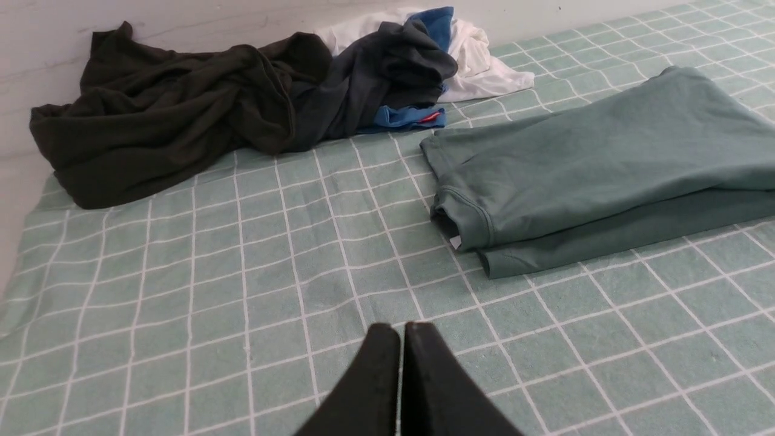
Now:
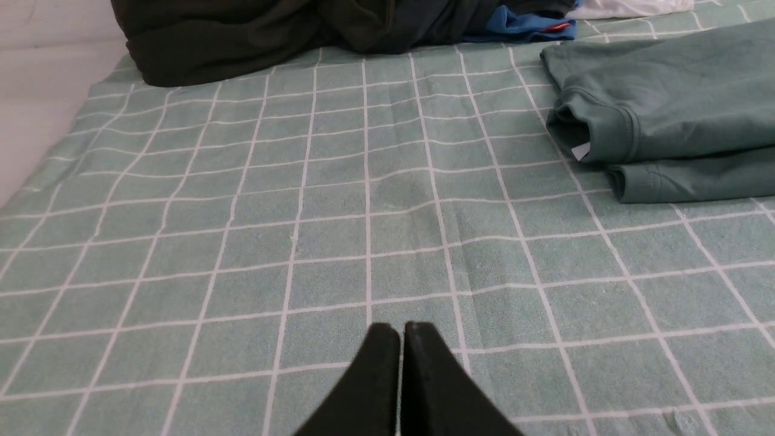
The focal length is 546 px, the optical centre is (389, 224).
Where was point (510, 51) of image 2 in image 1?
[395, 142]
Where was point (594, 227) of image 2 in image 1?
[473, 303]
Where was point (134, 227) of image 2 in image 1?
[107, 359]
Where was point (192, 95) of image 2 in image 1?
[127, 216]
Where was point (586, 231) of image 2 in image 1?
[467, 306]
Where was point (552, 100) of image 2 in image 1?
[433, 188]
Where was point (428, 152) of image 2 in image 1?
[343, 252]
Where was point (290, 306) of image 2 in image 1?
[255, 410]
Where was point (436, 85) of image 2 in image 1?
[340, 182]
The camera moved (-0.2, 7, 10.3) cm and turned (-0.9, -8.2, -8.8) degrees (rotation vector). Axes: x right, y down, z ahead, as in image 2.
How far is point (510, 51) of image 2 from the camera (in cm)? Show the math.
Same point in image 1: (395, 142)
Lens distortion: small
Corrected for the turn = (395, 142) rotated by (0.9, 8.2, 8.8) degrees = (487, 140)
Shift in y = 140 - 51 = 89 px
Pixels from centre = 140 - 224 = -84 px
Depth = (focal length × move down - pixels from centre × move ahead) / shift = (546 × 7 - (-84) × 10.3) / 89 = (3822 - (-865.2)) / 89 = 4687.2 / 89 = 52.7 cm
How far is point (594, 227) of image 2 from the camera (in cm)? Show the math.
Same point in image 1: (473, 303)
Lens distortion: small
Corrected for the turn = (473, 303) rotated by (0.9, 8.2, 8.8) degrees = (542, 315)
Shift in y = 315 - 227 = 88 px
Pixels from centre = 315 - 224 = 91 px
Depth = (focal length × move down - pixels from centre × move ahead) / shift = (546 × 7 - 91 × 10.3) / 88 = (3822 - 937.3) / 88 = 2884.7 / 88 = 32.8 cm
